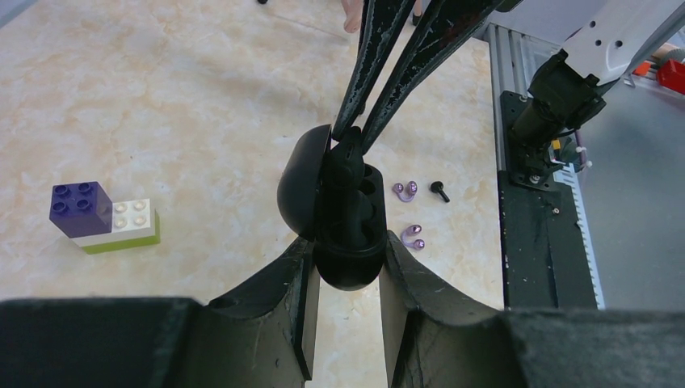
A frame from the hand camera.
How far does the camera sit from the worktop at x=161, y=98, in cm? About 45.2 cm
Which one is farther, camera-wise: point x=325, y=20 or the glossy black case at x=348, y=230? Point x=325, y=20
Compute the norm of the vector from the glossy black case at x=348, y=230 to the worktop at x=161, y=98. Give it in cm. About 44.1 cm
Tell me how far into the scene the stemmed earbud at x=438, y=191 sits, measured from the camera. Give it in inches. About 18.0 in
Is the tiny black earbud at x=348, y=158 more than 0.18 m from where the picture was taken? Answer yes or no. No
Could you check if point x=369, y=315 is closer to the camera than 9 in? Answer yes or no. No
